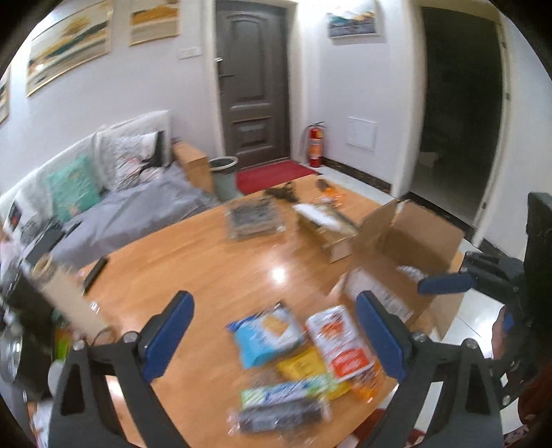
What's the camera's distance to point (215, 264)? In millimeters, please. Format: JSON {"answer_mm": 483}
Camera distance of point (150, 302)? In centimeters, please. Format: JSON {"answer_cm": 38.8}
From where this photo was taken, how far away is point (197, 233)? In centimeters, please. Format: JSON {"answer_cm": 58.4}
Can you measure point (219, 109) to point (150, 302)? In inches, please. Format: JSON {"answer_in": 66.9}
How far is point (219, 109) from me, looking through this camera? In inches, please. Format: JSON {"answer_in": 61.3}
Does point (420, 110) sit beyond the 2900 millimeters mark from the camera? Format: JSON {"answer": false}
